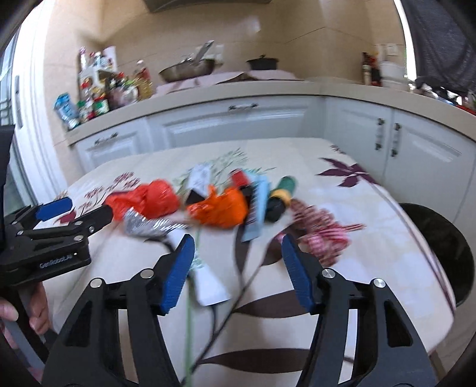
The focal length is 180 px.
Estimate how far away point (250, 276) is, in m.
0.14
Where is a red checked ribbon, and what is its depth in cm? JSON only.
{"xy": [326, 239], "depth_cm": 13.0}
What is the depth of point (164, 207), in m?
0.21
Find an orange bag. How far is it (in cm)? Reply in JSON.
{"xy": [227, 210], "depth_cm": 18.3}
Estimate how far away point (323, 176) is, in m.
0.27
